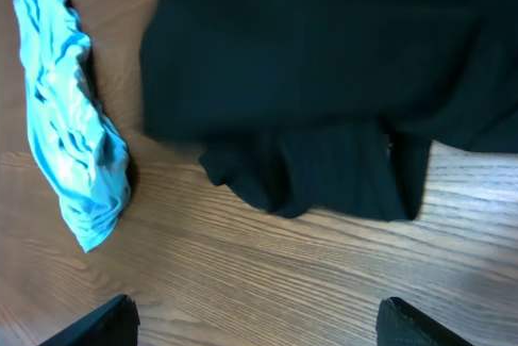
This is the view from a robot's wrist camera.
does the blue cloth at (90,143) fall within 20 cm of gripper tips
no
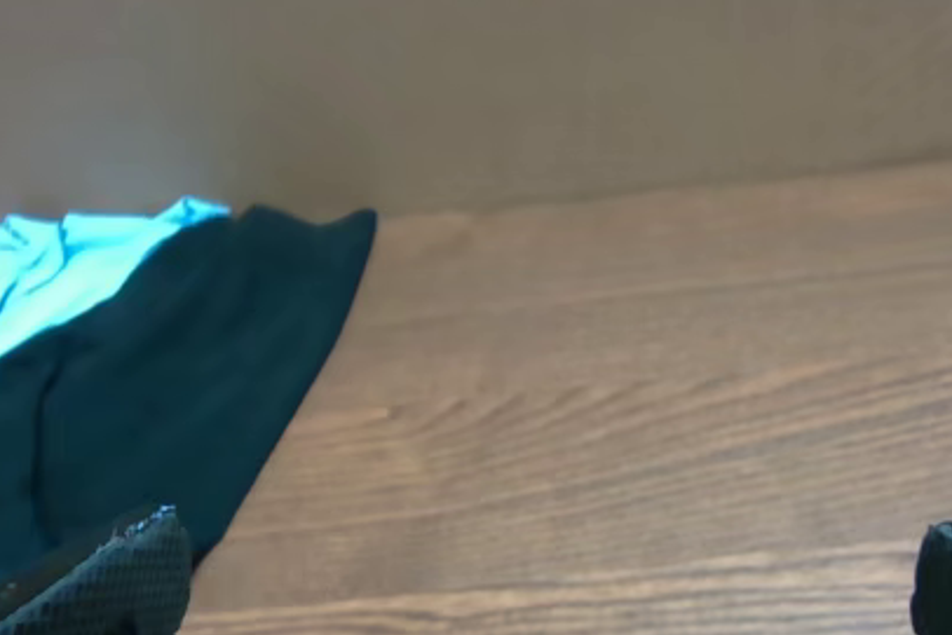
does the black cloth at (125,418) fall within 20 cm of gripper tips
no
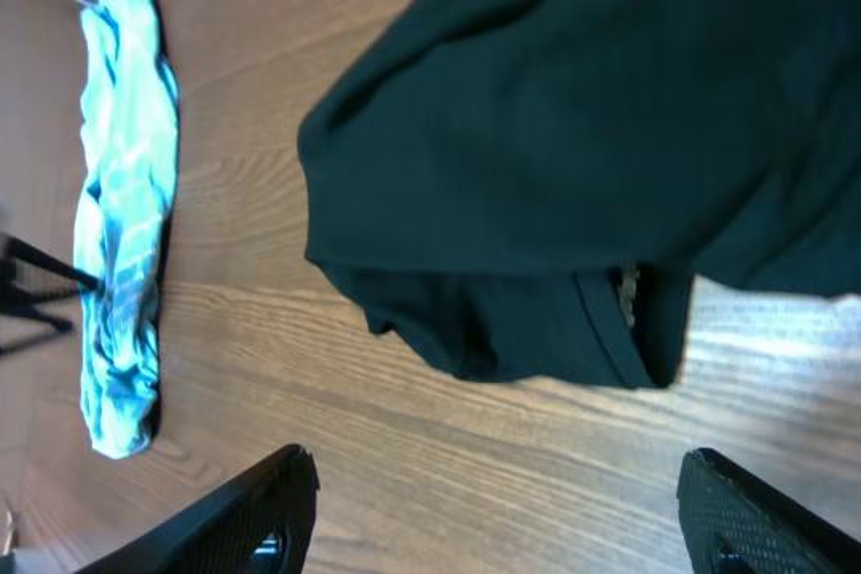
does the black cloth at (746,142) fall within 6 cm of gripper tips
no
